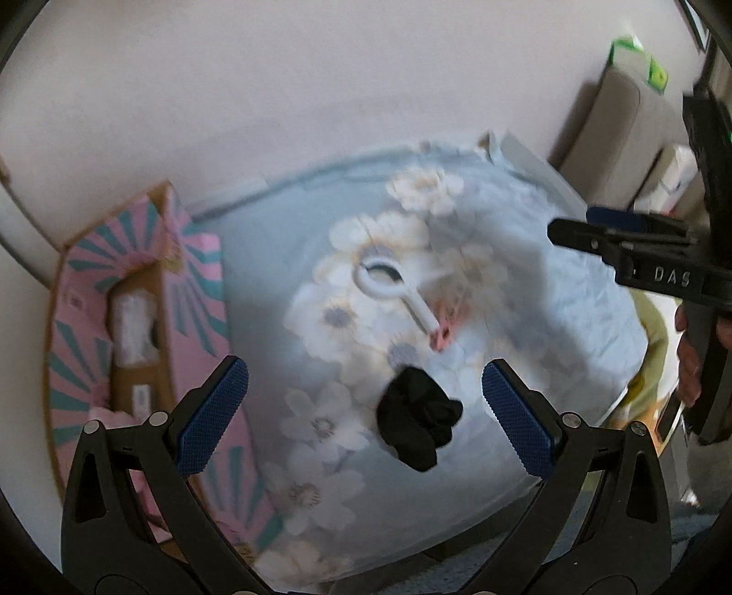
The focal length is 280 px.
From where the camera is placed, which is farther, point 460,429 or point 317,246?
point 317,246

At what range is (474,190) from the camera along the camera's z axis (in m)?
0.337

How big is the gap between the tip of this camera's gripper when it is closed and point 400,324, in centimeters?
11.9

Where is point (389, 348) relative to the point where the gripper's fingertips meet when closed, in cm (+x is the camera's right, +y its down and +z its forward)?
(2.1, 1.3, 10.4)

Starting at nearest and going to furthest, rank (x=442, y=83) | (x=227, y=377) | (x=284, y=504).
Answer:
(x=227, y=377) → (x=284, y=504) → (x=442, y=83)

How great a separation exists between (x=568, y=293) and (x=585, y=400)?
0.121 meters

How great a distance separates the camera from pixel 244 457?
17.7 centimetres

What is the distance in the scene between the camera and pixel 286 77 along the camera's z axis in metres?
0.195

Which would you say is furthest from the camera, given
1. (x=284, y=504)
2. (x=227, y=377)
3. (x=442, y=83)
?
(x=442, y=83)

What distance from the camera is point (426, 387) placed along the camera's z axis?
0.213 metres

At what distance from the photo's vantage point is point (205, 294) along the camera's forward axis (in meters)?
0.225

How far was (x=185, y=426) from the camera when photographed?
6.1 centimetres

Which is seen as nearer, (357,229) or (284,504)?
(284,504)

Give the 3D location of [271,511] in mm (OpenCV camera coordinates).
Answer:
(-73, 171, 162)

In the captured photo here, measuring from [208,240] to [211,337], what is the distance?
12.2cm

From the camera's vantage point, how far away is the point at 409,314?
25.0cm

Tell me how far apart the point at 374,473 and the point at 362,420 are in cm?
4.5

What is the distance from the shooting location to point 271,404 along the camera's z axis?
0.692ft

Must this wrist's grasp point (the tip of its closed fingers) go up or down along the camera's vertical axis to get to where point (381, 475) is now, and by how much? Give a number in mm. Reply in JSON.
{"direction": "down", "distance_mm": 106}

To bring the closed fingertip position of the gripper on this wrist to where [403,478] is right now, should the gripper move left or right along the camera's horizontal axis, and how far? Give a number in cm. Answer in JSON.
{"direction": "right", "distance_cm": 3.0}

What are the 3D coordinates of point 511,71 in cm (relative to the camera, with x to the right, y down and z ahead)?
(17.2, -25.8, 21.9)

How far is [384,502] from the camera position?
171 millimetres

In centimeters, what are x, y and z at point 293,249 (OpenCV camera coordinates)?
(-7.4, -4.4, 28.6)

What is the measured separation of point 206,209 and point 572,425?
0.364 meters

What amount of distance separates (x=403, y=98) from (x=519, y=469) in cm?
36.8

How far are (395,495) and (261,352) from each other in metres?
0.164
